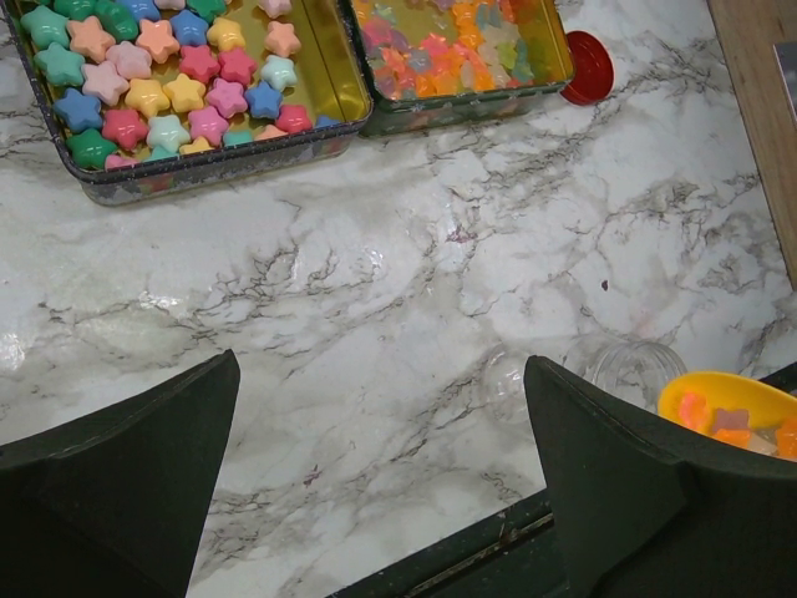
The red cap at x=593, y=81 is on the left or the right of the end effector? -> The red cap at x=593, y=81 lies to the gripper's right.
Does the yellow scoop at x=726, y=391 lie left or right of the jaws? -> Relative to the gripper, the yellow scoop at x=726, y=391 is on the right.
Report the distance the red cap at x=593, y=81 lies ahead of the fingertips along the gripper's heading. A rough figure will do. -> The forward distance from the fingertips along the approach axis to the red cap at x=593, y=81 is 35 cm.
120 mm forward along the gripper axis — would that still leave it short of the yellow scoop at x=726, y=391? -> No
